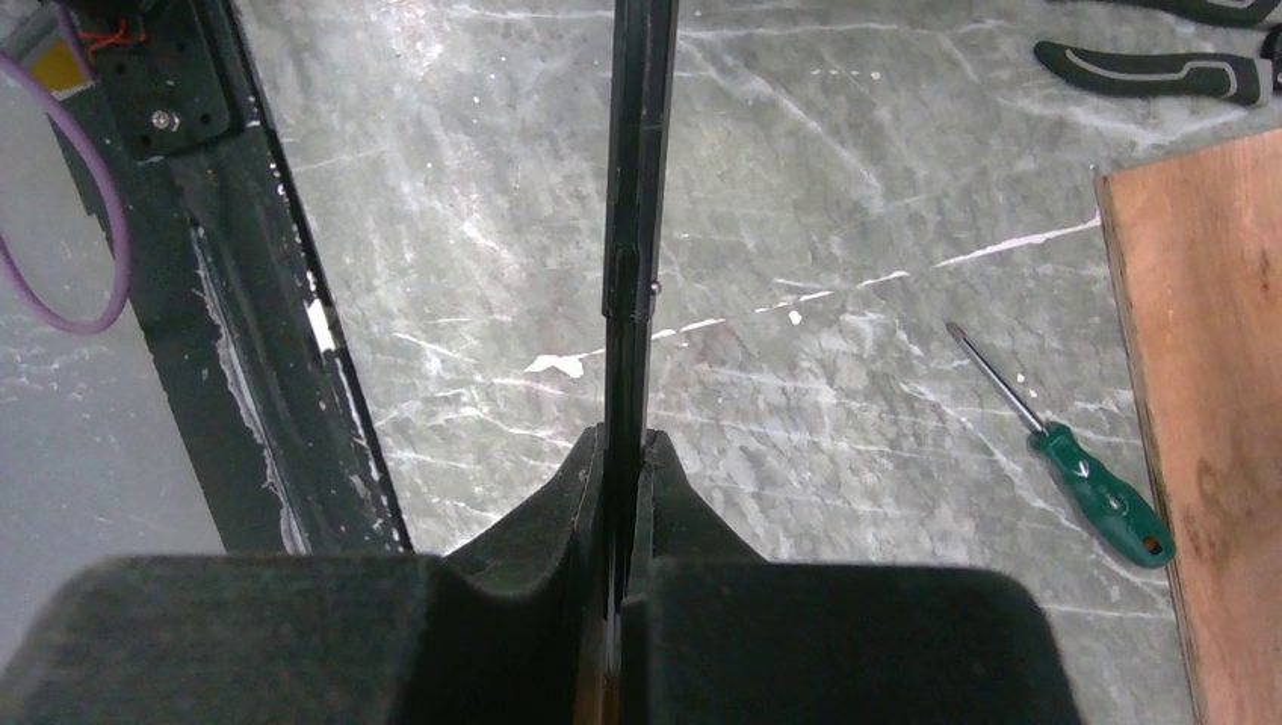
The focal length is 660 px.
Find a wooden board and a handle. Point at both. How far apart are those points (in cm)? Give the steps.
Wooden board: pixel (1195, 204), depth ~ 31.0 cm
Handle: pixel (1114, 506), depth ~ 32.5 cm
Gap across the image ~ 15.0 cm
Depth gap = 32.5 - 31.0 = 1.5 cm
Total distance = sqrt(gap across the image**2 + depth gap**2) = sqrt(15.0**2 + 1.5**2) = 15.1 cm
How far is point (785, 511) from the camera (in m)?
0.370
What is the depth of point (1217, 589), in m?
0.336
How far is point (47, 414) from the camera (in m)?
0.415
